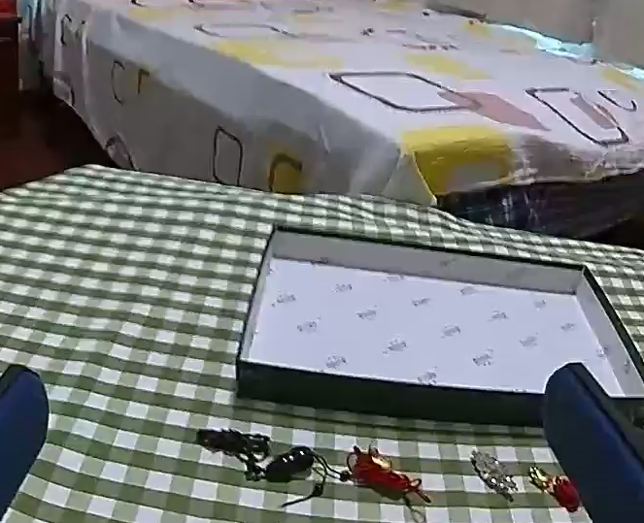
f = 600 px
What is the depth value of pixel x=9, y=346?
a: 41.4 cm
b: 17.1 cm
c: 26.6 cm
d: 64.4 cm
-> a
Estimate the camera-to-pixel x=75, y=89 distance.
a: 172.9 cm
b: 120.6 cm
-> a
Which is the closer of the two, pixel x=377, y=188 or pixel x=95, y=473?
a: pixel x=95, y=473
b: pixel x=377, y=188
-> a
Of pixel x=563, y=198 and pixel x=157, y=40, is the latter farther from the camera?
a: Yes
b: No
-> a
